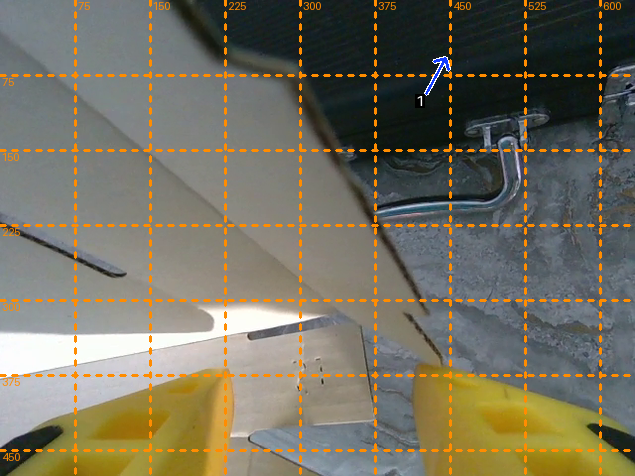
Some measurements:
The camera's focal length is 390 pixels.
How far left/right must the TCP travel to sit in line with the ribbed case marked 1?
Right by 0.054 meters.
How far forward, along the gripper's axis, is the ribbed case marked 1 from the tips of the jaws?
0.113 meters.
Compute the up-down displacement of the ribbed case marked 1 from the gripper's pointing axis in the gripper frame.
Up by 0.071 meters.
